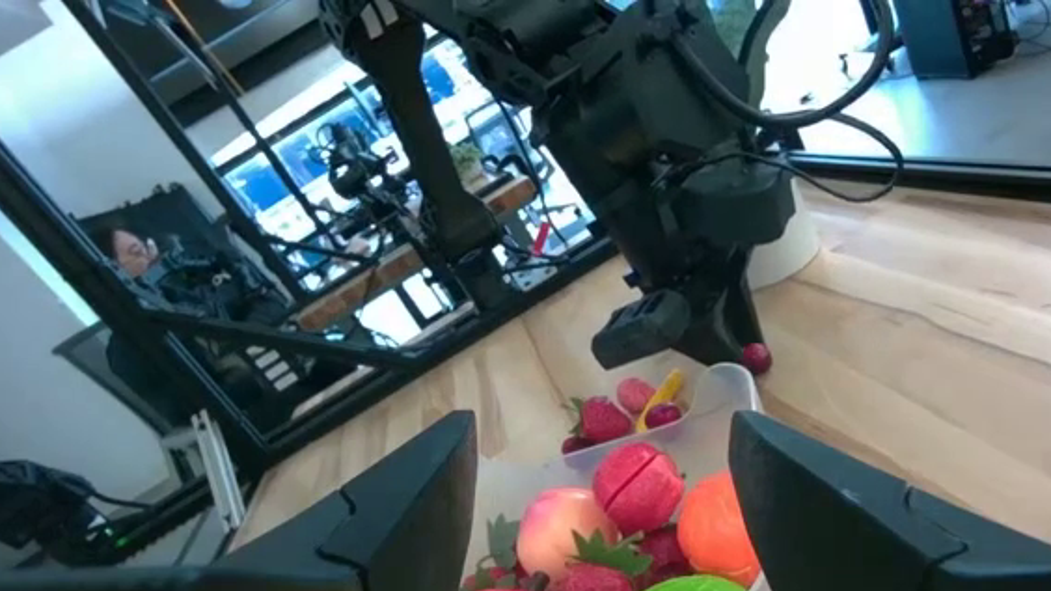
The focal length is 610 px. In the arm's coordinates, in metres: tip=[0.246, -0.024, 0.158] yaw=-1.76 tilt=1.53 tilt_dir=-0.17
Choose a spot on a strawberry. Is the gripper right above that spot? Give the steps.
Strawberry: at (632, 392)
Going straight down, the gripper lands: below the picture
Offset right in the picture: about -0.038 m
Offset up in the picture: about 0.293 m
Picture right, in the arm's axes = (cos(yaw), sin(yaw)) = (cos(-1.76), sin(-1.76)) = (-0.188, -0.982)
Picture up, in the arm's axes = (-sin(yaw), cos(yaw)) = (0.982, -0.188)
Move = offset right * picture right + offset up * picture up = -0.038 * (-0.188, -0.982) + 0.293 * (0.982, -0.188) = (0.295, -0.018) m
Goal = tip + move = (0.246, -0.024) + (0.295, -0.018) = (0.541, -0.042) m
Distance to move = sqrt(0.295^2 + (-0.018)^2) = 0.296 m
Lined up (within 0.02 m)? 0.296 >= 0.02, so no
